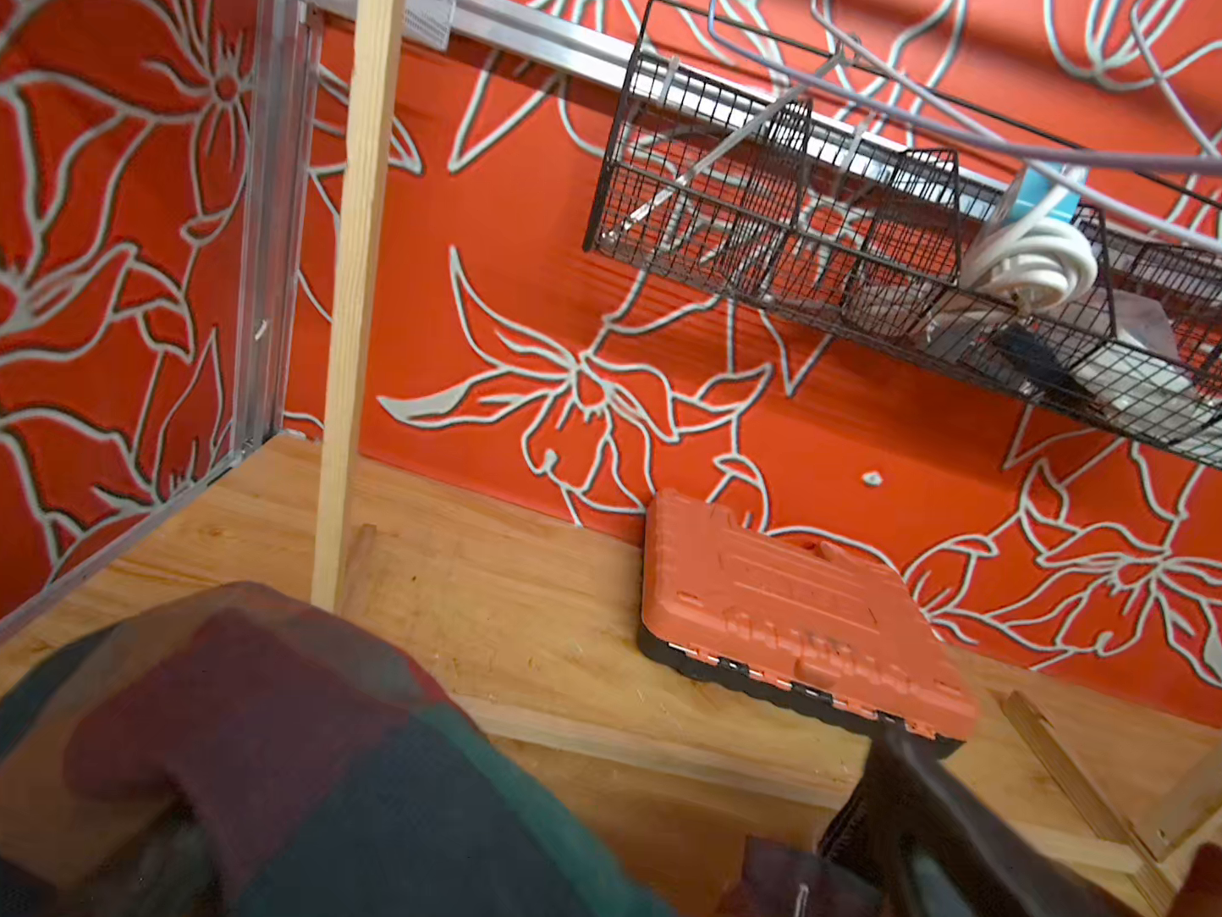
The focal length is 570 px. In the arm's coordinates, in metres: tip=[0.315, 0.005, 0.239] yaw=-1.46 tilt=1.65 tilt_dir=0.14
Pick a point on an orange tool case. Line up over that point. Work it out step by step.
Orange tool case: at (766, 617)
Where the gripper would land: below the image
Error right in the image ~ 0.199 m
Error up in the image ~ 0.296 m
Image right, in the arm's axes = (cos(yaw), sin(yaw)) = (cos(-1.46), sin(-1.46)) = (0.111, -0.994)
Image up, in the arm's axes = (-sin(yaw), cos(yaw)) = (0.994, 0.111)
Move = error right * image right + error up * image up = 0.199 * (0.111, -0.994) + 0.296 * (0.994, 0.111) = (0.316, -0.165) m
New position = tip + move = (0.315, 0.005) + (0.316, -0.165) = (0.631, -0.160) m
Distance to move = sqrt(0.316**2 + (-0.165)**2) = 0.356 m
Lined up to begin with (within 0.02 m)? 0.356 >= 0.02, so no
